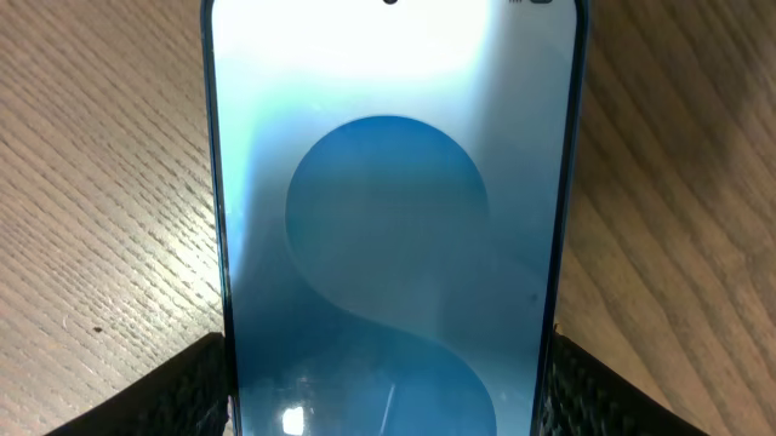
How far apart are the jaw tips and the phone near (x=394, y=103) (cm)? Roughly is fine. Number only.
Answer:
6
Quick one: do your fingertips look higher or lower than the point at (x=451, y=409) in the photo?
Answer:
higher
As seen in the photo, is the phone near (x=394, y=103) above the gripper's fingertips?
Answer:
yes
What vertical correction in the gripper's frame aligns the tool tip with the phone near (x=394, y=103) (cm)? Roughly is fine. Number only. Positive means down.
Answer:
-6
